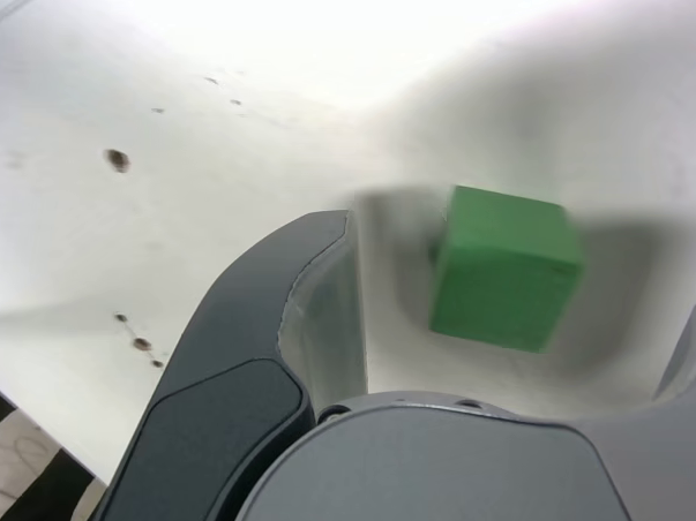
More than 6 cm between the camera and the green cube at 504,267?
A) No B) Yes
B
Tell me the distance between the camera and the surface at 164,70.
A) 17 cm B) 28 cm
A
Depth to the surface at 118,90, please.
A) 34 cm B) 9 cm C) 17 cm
C
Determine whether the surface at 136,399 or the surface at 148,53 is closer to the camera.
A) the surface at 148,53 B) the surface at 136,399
A
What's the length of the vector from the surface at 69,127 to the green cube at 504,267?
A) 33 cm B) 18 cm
B
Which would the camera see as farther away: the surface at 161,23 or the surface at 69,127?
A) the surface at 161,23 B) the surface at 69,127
B
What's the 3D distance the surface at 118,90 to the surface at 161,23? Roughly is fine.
3 cm
